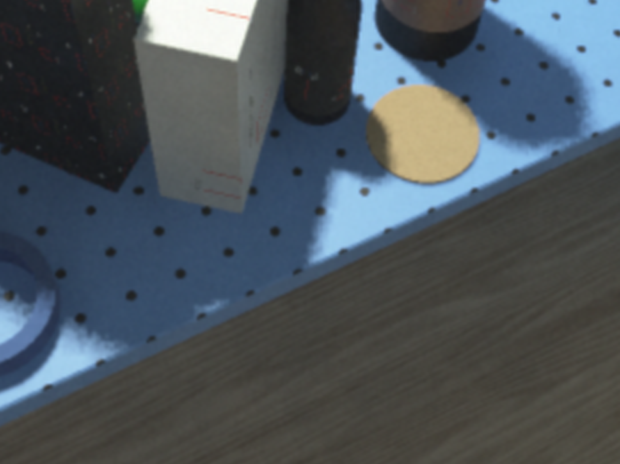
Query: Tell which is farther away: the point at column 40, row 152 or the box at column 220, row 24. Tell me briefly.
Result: I'd go with the point at column 40, row 152.
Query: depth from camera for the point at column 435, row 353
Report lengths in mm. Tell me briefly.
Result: Estimated at 1421 millimetres.
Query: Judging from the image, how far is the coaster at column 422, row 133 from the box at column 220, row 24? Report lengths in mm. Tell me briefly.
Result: Best guess: 248 millimetres.
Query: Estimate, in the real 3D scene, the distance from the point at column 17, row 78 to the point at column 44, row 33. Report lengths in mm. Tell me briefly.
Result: Just about 79 millimetres.
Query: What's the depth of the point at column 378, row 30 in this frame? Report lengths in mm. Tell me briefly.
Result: Roughly 887 millimetres from the viewpoint.
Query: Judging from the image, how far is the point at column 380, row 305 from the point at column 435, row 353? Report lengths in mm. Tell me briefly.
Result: I'd say 96 millimetres.
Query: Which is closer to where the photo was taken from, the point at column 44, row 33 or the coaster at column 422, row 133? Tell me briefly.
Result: The nearer one is the point at column 44, row 33.
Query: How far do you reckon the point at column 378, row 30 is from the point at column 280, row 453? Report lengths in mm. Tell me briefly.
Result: 648 millimetres or so.
